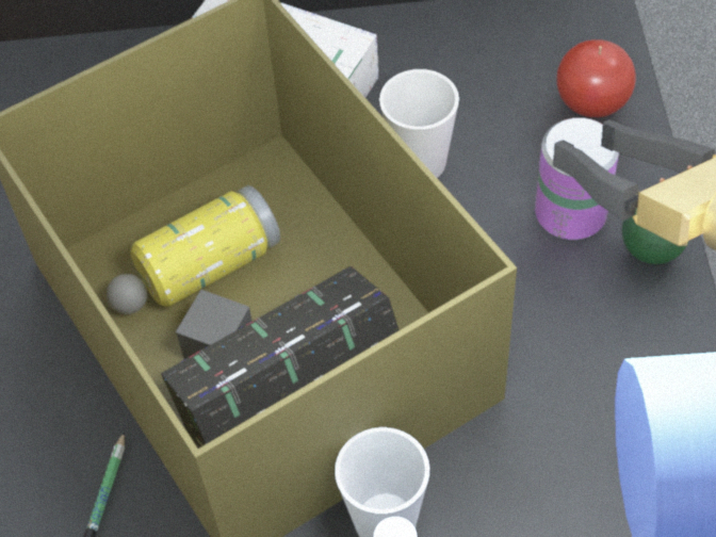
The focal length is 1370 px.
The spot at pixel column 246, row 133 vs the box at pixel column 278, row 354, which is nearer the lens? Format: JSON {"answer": "box at pixel column 278, row 354"}
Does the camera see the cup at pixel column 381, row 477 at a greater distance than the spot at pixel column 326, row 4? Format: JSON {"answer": false}
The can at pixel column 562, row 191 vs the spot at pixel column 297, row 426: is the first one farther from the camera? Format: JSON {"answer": true}
